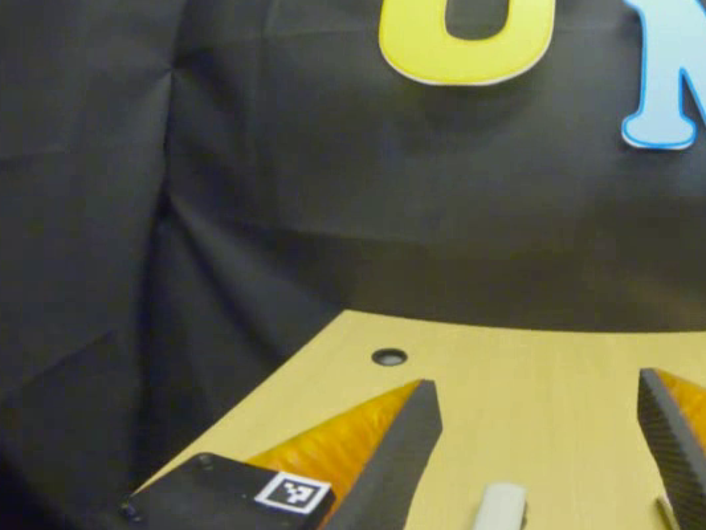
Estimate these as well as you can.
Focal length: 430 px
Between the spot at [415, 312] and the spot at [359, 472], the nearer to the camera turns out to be the spot at [359, 472].
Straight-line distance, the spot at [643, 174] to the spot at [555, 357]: 37 cm.
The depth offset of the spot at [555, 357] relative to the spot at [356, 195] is -12 cm.
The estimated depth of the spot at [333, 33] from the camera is 67 cm.
